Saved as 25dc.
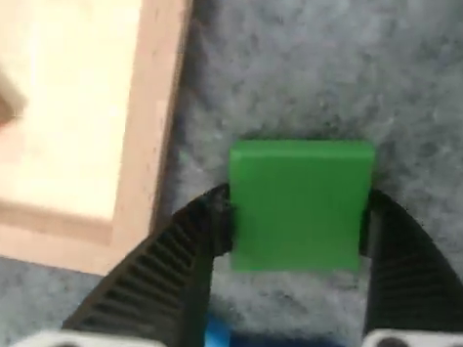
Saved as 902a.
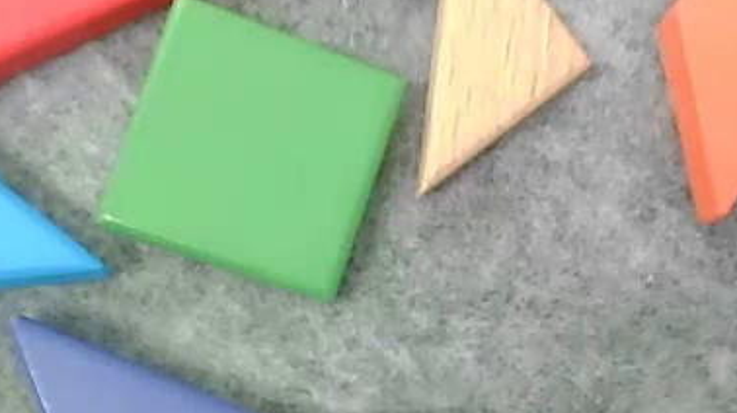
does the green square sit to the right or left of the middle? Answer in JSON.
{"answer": "left"}

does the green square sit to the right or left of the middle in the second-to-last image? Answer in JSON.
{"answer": "right"}

